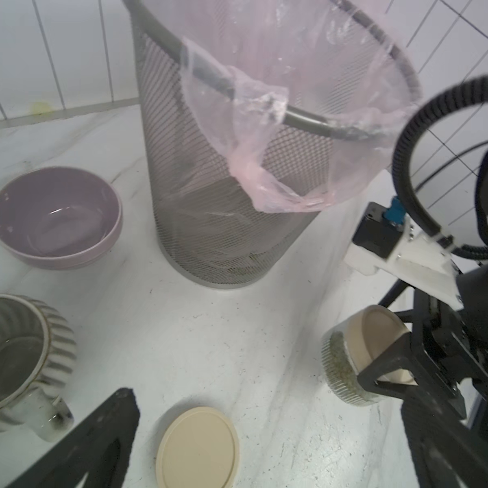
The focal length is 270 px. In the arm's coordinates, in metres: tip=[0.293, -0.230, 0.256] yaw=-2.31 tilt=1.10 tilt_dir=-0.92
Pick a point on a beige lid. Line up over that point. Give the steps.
Beige lid: at (197, 461)
Where the gripper would land: (189, 428)
Offset right in the image ≈ 0.012 m
Offset up in the image ≈ -0.025 m
Image right, in the arm's axes = (cos(yaw), sin(yaw)) = (cos(-2.31), sin(-2.31)) = (-0.674, -0.739)
Image up, in the arm's axes = (-sin(yaw), cos(yaw)) = (0.739, -0.674)
Move = offset right × image right + offset up × image up = 0.012 × (-0.674, -0.739) + (-0.025) × (0.739, -0.674) = (-0.027, 0.008) m
New position = tip + move = (0.293, -0.230) + (-0.027, 0.008) = (0.266, -0.222) m
Length of the move = √((-0.027)² + 0.008²) = 0.028 m
Lined up before moving (within 0.02 m)? 0.028 ≥ 0.02, so no
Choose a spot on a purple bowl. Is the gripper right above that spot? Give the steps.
Purple bowl: at (55, 212)
Where the gripper would land: (189, 428)
Offset right in the image ≈ -0.186 m
Offset up in the image ≈ 0.203 m
Image right, in the arm's axes = (cos(yaw), sin(yaw)) = (cos(-2.31), sin(-2.31)) = (-0.674, -0.739)
Image up, in the arm's axes = (-sin(yaw), cos(yaw)) = (0.739, -0.674)
Move = offset right × image right + offset up × image up = -0.186 × (-0.674, -0.739) + 0.203 × (0.739, -0.674) = (0.275, 0.001) m
New position = tip + move = (0.293, -0.230) + (0.275, 0.001) = (0.568, -0.229) m
Length of the move = √(0.275² + 0.001²) = 0.275 m
Lined up (within 0.02 m)? 0.275 ≥ 0.02, so no
